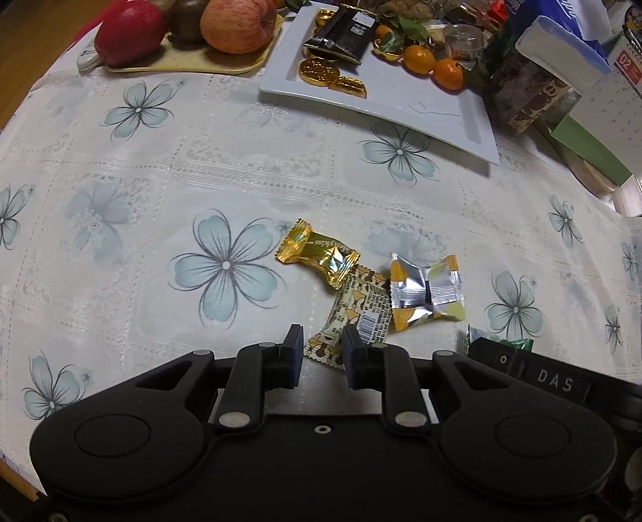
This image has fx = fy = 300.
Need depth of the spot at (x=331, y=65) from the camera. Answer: 26.5 centimetres
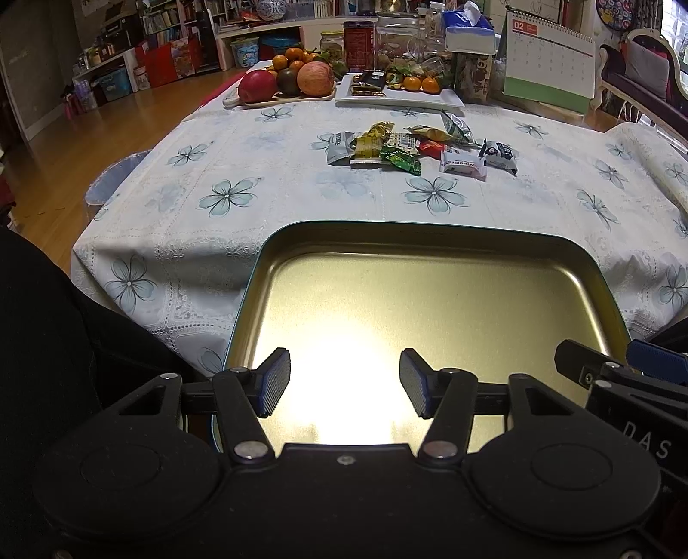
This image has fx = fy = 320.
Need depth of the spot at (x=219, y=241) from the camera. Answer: 32.1 centimetres
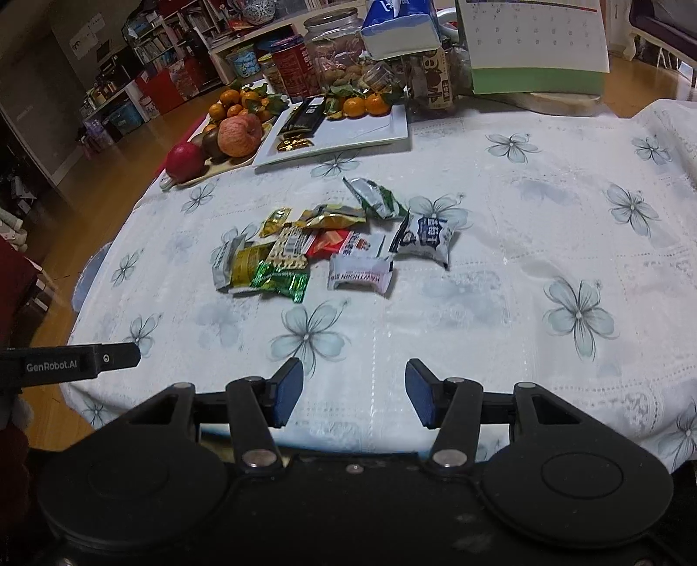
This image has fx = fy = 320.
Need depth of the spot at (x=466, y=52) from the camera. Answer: 38.5 centimetres
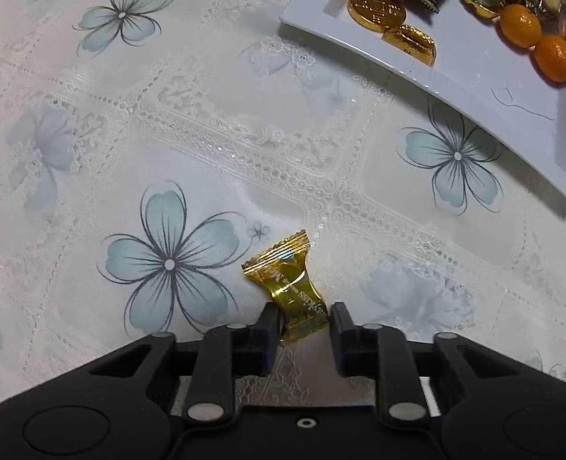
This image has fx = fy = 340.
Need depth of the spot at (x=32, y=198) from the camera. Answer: 16.9 centimetres
